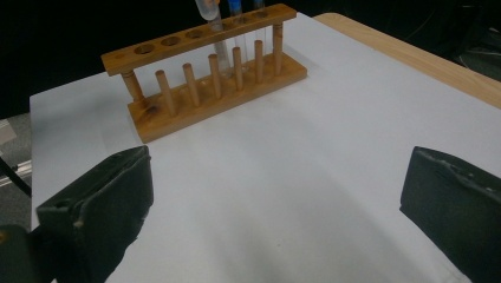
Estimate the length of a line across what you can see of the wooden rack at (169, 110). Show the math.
Actual span ~ 19.7 cm
Edge pixels: (131, 96), (281, 46)
Apparent span = sqrt((281 - 131)**2 + (96 - 46)**2) = 158 px
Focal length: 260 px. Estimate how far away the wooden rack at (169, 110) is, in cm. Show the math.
Distance from the camera = focal length * actual span / apparent span = 260 * 19.7 / 158 = 32.4 cm
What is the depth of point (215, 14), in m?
0.29
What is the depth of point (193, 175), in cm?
26.7
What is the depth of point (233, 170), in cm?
26.8
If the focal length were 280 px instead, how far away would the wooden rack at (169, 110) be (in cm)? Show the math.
Distance from the camera = focal length * actual span / apparent span = 280 * 19.7 / 158 = 34.9 cm
